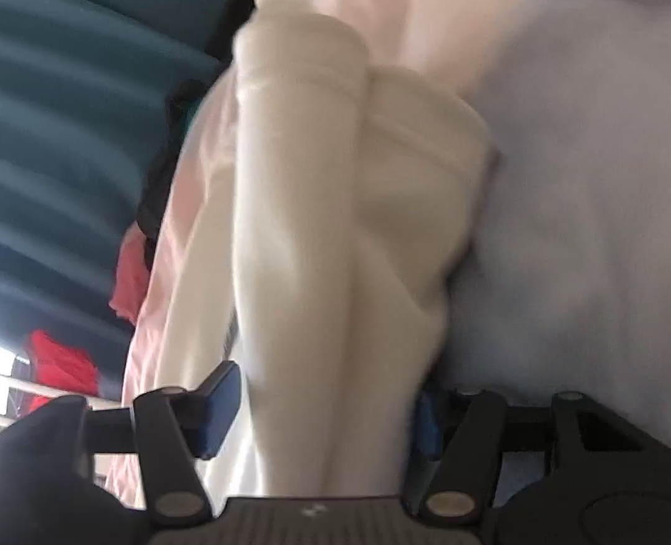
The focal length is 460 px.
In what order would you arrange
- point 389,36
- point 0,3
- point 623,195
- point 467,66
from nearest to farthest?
point 623,195, point 467,66, point 389,36, point 0,3

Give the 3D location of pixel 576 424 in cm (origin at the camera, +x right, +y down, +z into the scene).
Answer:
(4.6, 2.9, 7.5)

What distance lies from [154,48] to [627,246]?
147.7cm

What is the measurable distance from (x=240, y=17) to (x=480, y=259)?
1.454 m

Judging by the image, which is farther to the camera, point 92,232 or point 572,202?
point 92,232

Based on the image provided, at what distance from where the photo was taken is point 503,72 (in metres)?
0.148

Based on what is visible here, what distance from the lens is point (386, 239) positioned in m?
0.114

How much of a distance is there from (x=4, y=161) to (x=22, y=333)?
57.6 centimetres

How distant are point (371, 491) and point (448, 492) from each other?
53mm

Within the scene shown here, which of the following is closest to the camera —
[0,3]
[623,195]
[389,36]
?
[623,195]

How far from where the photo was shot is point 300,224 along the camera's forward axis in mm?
103

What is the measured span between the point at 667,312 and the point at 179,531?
10.5cm

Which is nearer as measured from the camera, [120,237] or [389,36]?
[389,36]

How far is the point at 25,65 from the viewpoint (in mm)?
1103

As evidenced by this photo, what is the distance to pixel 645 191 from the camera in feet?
0.308

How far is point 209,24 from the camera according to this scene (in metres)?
1.289

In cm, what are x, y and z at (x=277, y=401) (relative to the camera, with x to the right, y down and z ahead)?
(-1.3, 2.9, 10.2)

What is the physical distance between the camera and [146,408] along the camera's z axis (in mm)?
86

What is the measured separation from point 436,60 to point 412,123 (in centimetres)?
8.8

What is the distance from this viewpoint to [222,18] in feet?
4.245

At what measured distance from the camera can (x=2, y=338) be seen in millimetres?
1266

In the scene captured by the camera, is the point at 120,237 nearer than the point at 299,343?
No

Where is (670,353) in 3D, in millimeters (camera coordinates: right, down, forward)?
(76, 19, 84)
